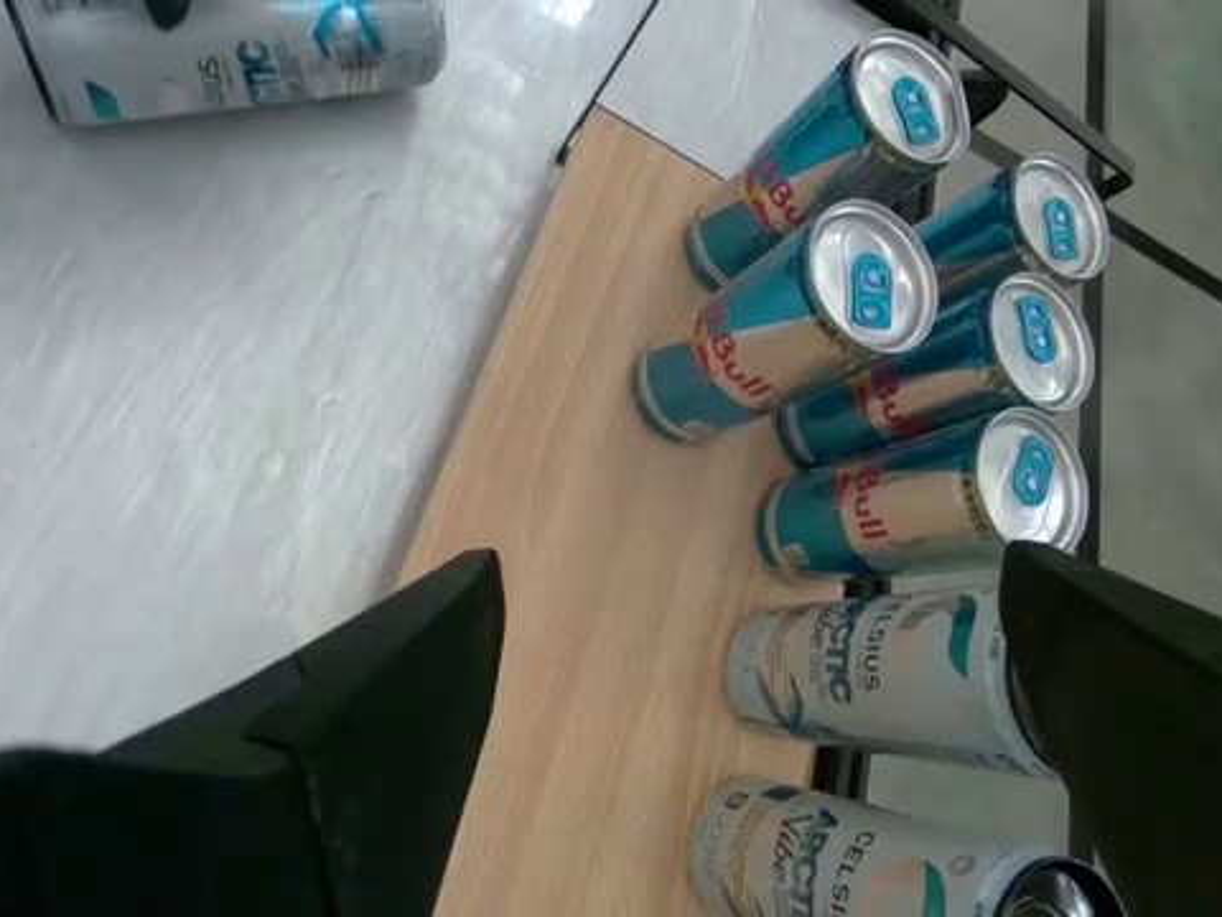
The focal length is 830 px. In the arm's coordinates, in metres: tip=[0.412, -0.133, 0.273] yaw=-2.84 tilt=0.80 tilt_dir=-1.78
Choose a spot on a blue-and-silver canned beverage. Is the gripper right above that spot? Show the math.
Blue-and-silver canned beverage: at (917, 508)
Where the gripper would land: (392, 681)
Offset right in the image ≈ 0.150 m
Offset up in the image ≈ 0.058 m
Image right, in the arm's axes = (cos(yaw), sin(yaw)) = (cos(-2.84), sin(-2.84)) = (-0.955, -0.297)
Image up, in the arm's axes = (-sin(yaw), cos(yaw)) = (0.297, -0.955)
Move = offset right * image right + offset up * image up = 0.150 * (-0.955, -0.297) + 0.058 * (0.297, -0.955) = (-0.126, -0.100) m
Target = tip + move = (0.412, -0.133) + (-0.126, -0.100) = (0.286, -0.233) m
Length of the move = sqrt((-0.126)^2 + (-0.100)^2) = 0.161 m
Lined up (within 0.02 m)? 0.161 >= 0.02, so no
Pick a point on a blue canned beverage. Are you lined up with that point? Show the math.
Blue canned beverage: at (1027, 225)
Where the gripper would land: (392, 681)
Offset right in the image ≈ 0.183 m
Offset up in the image ≈ 0.164 m
Image right, in the arm's axes = (cos(yaw), sin(yaw)) = (cos(-2.84), sin(-2.84)) = (-0.955, -0.297)
Image up, in the arm's axes = (-sin(yaw), cos(yaw)) = (0.297, -0.955)
Move = offset right * image right + offset up * image up = 0.183 * (-0.955, -0.297) + 0.164 * (0.297, -0.955) = (-0.126, -0.211) m
Target = tip + move = (0.412, -0.133) + (-0.126, -0.211) = (0.286, -0.344) m
Length of the move = sqrt((-0.126)^2 + (-0.211)^2) = 0.246 m
Lined up (within 0.02 m)? 0.246 >= 0.02, so no
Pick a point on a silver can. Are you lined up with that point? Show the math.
Silver can: at (800, 852)
Where the gripper would land: (392, 681)
Offset right in the image ≈ 0.123 m
Offset up in the image ≈ -0.057 m
Image right, in the arm's axes = (cos(yaw), sin(yaw)) = (cos(-2.84), sin(-2.84)) = (-0.955, -0.297)
Image up, in the arm's axes = (-sin(yaw), cos(yaw)) = (0.297, -0.955)
Move = offset right * image right + offset up * image up = 0.123 * (-0.955, -0.297) + (-0.057) * (0.297, -0.955) = (-0.134, 0.018) m
Target = tip + move = (0.412, -0.133) + (-0.134, 0.018) = (0.278, -0.115) m
Length of the move = sqrt((-0.134)^2 + 0.018^2) = 0.135 m
Lined up (within 0.02 m)? 0.135 >= 0.02, so no
